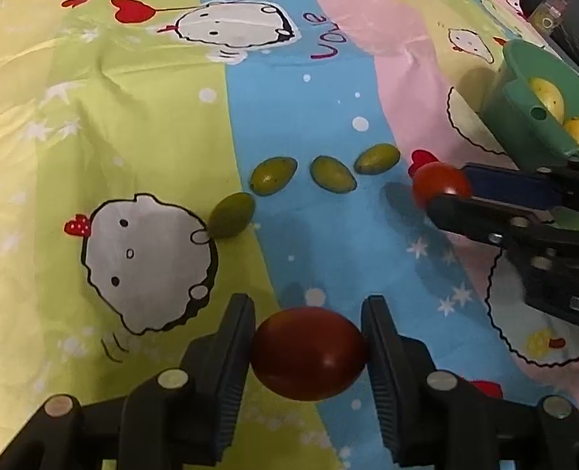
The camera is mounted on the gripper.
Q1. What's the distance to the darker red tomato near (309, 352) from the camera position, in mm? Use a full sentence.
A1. Relative to the camera, the darker red tomato near (309, 352) sits at a depth of 100 mm.

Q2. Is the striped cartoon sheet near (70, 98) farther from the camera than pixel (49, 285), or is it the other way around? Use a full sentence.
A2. Comparing the striped cartoon sheet near (70, 98) with pixel (49, 285), the object at greater depth is the striped cartoon sheet near (70, 98).

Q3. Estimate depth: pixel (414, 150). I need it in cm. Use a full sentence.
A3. From the lens, pixel (414, 150) is about 26.9 cm away.

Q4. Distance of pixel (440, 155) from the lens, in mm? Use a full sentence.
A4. From the viewpoint of this photo, pixel (440, 155) is 265 mm away.

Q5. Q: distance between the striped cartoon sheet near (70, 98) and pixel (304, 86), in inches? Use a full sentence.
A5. The actual distance between the striped cartoon sheet near (70, 98) and pixel (304, 86) is close to 6.0 in.

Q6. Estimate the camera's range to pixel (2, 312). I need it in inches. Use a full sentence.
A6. From where the picture was taken, pixel (2, 312) is about 5.4 in away.

